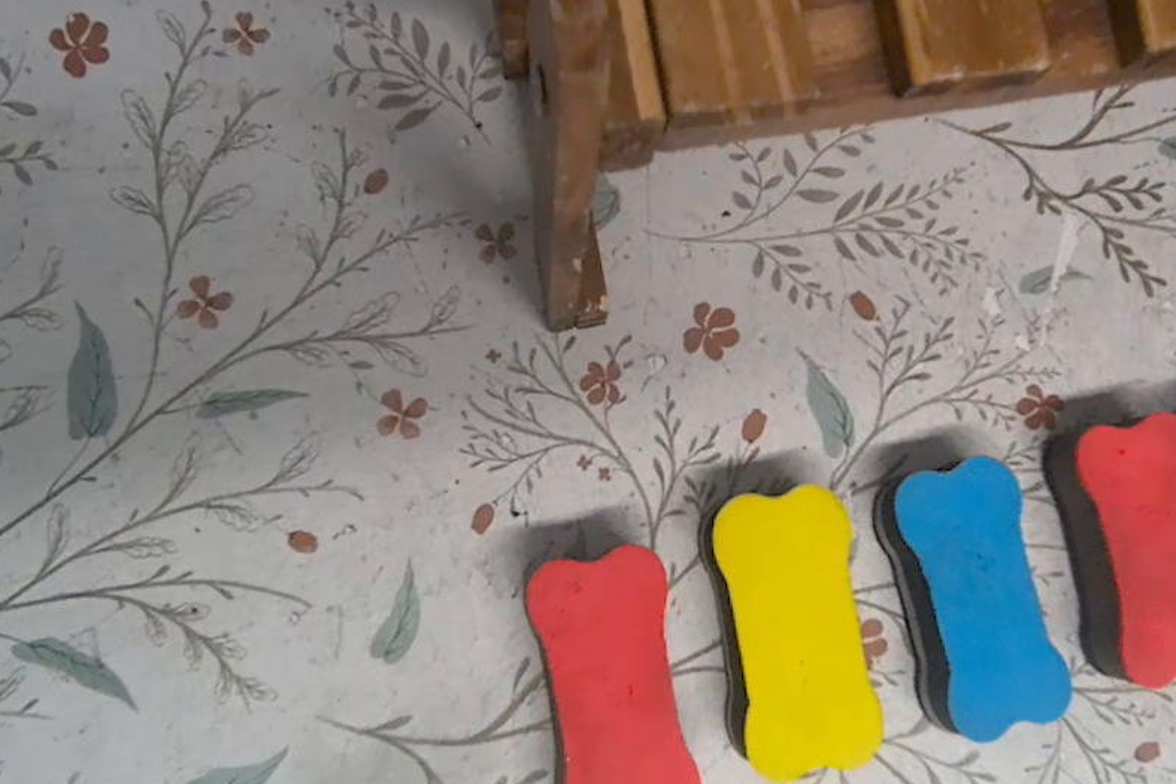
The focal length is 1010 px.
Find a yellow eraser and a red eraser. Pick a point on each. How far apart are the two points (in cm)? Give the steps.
Yellow eraser: at (782, 542), depth ≈ 27.2 cm
Red eraser: at (594, 599), depth ≈ 26.4 cm
Difference across the image ≈ 5.2 cm
Depth difference = 27.2 − 26.4 = 0.8 cm
Straight-line distance = √(difference across the image² + depth difference²) = √(5.2² + 0.8²) = 5.3 cm
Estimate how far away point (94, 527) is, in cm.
27.0
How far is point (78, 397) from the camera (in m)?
0.274
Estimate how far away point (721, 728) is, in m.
0.282
